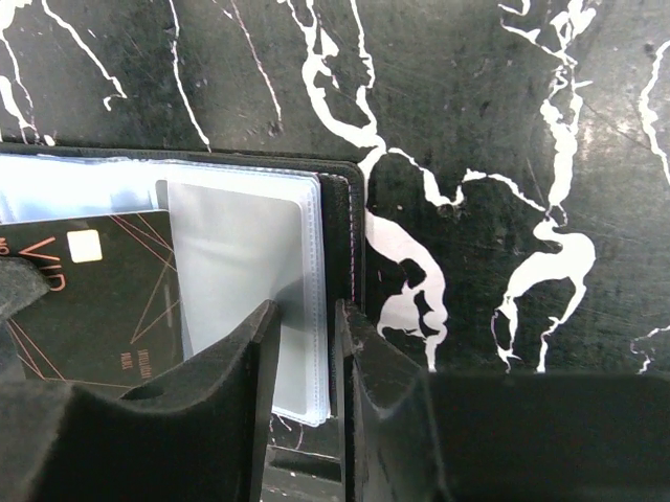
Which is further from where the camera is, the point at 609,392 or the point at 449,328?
the point at 449,328

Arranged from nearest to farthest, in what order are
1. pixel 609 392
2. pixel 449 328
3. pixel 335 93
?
pixel 609 392 → pixel 335 93 → pixel 449 328

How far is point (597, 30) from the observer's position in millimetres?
98

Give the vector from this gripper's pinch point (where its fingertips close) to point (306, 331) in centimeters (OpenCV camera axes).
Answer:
(0.0, 0.8, 0.4)

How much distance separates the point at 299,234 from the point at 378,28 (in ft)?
0.196

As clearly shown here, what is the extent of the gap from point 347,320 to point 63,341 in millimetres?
98

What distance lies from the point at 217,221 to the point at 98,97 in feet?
0.189

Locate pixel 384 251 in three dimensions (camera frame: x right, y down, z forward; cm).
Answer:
(1.5, 0.0, 14.0)

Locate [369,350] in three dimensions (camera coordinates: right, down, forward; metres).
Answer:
(0.007, 0.022, 0.099)

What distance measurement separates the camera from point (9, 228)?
0.131 m

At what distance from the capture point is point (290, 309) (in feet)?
0.496

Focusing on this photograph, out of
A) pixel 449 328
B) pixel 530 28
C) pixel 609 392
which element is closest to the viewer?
pixel 609 392

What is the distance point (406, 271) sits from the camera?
0.460 ft

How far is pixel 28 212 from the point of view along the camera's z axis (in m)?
0.167

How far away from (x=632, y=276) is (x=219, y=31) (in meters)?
0.129

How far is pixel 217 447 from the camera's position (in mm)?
69

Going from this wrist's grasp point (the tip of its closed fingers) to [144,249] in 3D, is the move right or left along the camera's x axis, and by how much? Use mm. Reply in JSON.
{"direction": "left", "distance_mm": 55}

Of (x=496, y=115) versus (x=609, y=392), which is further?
(x=496, y=115)

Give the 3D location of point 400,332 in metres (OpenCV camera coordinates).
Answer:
(0.022, 0.027, 0.152)

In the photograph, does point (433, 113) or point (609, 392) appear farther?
point (433, 113)

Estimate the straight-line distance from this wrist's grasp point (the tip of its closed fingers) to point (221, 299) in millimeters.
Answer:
33

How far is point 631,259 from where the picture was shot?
117 mm

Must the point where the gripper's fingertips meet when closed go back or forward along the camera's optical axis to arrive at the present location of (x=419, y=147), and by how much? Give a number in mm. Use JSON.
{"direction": "back", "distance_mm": 27}

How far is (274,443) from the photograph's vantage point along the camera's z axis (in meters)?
0.205

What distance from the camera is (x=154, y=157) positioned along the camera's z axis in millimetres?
151

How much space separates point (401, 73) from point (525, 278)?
0.216 ft
